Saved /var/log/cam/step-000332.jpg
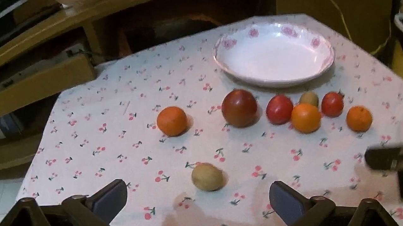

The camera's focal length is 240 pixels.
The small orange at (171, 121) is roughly 3.6 cm across.
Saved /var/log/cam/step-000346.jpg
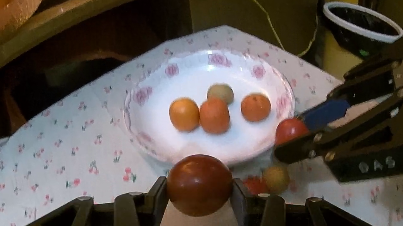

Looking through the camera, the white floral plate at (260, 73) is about 27.6 cm away.
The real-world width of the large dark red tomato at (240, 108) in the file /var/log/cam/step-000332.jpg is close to 4.1 cm.
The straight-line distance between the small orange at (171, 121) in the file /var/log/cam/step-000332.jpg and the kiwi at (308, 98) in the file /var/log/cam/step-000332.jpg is 15.9 cm.
